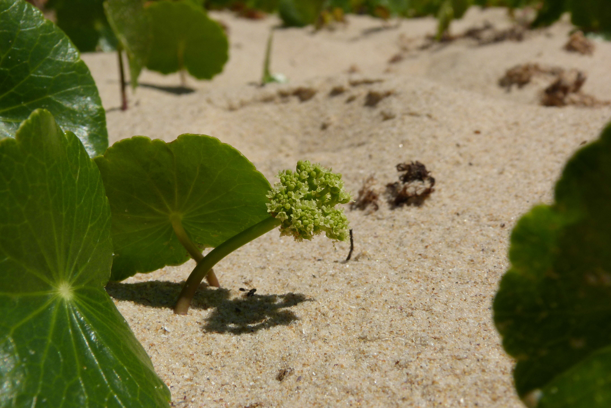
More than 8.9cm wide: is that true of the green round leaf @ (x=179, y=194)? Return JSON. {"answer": false}
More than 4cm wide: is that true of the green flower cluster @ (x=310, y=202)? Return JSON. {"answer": false}
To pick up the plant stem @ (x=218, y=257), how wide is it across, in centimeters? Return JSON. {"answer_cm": 0.4}
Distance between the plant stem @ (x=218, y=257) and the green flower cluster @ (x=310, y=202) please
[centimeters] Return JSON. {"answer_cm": 4.4}
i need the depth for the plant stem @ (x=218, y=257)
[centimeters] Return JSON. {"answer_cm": 27.9}
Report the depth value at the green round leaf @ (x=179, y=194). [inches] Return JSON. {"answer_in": 10.9}
